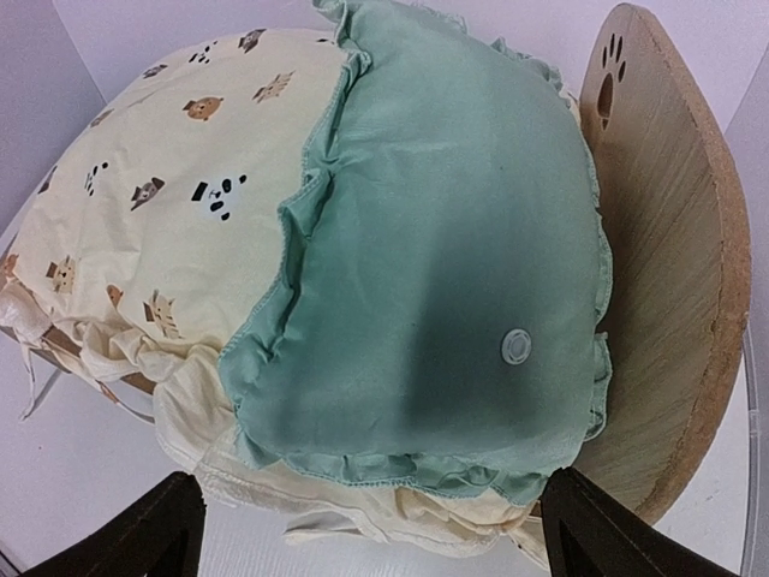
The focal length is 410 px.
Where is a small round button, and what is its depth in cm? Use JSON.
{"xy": [514, 346], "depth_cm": 13.0}
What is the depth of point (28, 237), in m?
0.26
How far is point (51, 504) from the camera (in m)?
0.30
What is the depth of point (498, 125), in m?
0.15
